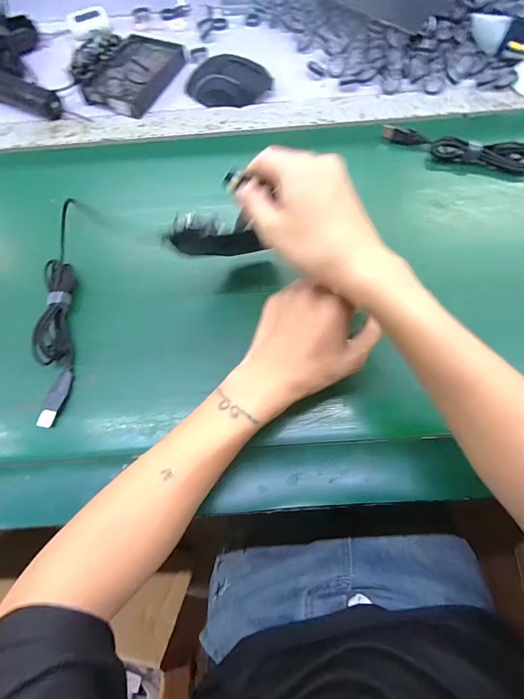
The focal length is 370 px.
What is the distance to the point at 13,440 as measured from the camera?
343mm

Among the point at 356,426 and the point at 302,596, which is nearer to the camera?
the point at 356,426

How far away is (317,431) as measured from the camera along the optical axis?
13.02 inches

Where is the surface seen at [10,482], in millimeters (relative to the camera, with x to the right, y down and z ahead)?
(-219, 116, 326)

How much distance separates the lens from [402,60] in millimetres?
492

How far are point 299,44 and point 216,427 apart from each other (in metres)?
0.572

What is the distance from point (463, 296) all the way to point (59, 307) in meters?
0.481

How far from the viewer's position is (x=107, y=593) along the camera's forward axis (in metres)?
0.252

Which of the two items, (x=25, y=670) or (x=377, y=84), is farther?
(x=377, y=84)

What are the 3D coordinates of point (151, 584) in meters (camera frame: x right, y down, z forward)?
(-0.189, 0.404, 0.642)

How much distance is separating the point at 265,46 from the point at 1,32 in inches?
14.41

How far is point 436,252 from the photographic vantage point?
47.9cm

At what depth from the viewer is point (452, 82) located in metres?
0.499

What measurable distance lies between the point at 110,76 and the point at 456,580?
2.426 feet

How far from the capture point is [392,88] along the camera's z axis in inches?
19.54

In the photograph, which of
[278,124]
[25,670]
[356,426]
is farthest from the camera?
[278,124]

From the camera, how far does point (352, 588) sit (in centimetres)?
39.8

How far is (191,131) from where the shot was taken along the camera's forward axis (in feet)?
1.607

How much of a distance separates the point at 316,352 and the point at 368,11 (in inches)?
21.48

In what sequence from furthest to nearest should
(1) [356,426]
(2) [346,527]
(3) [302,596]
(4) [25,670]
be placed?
(2) [346,527]
(3) [302,596]
(1) [356,426]
(4) [25,670]

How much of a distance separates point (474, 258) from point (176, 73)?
0.472 m

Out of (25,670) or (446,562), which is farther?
(446,562)

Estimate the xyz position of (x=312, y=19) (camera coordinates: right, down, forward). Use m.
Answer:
(0.074, -0.484, 0.550)
